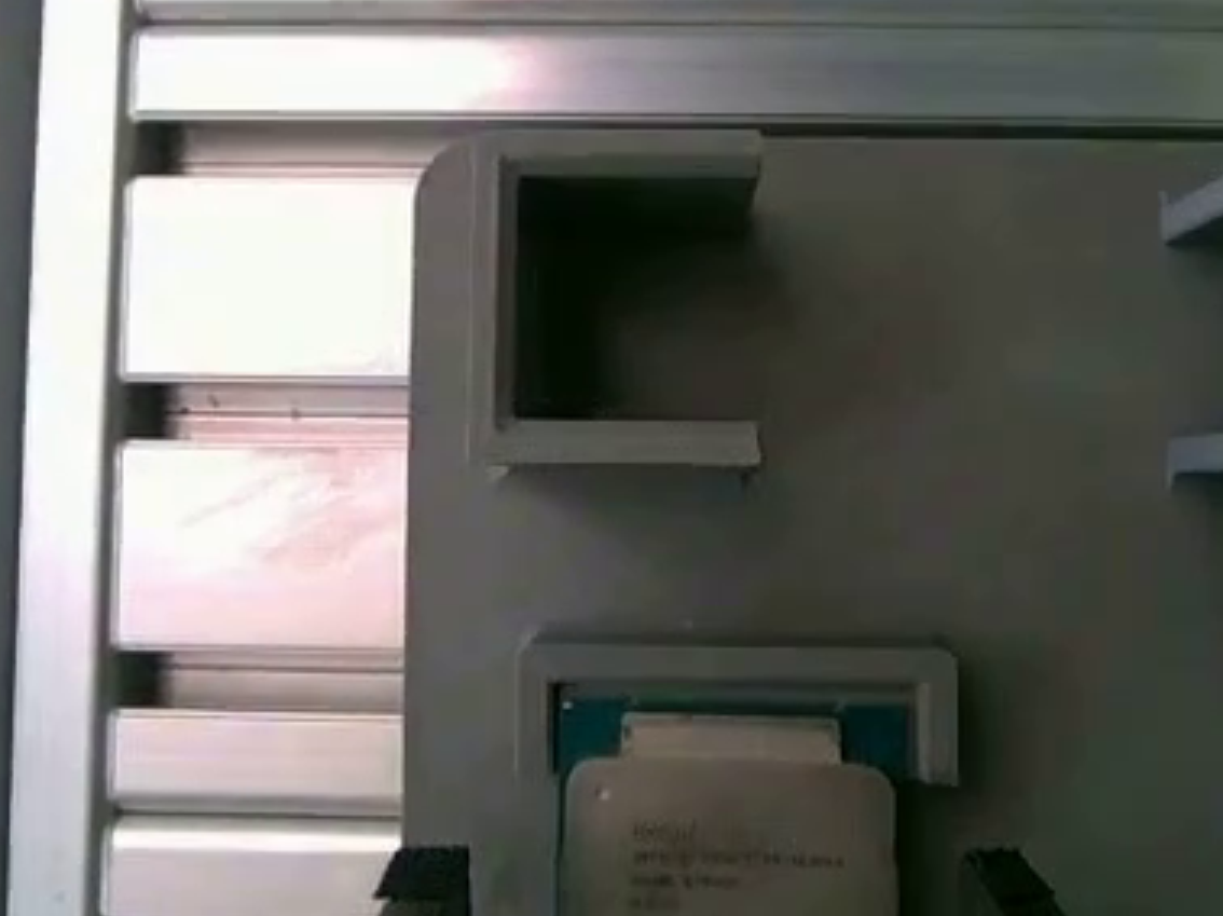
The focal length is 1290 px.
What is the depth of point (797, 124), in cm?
19.2
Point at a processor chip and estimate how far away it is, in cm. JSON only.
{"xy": [729, 882], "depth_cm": 16.3}
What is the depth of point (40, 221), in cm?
19.4
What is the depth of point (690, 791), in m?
0.165
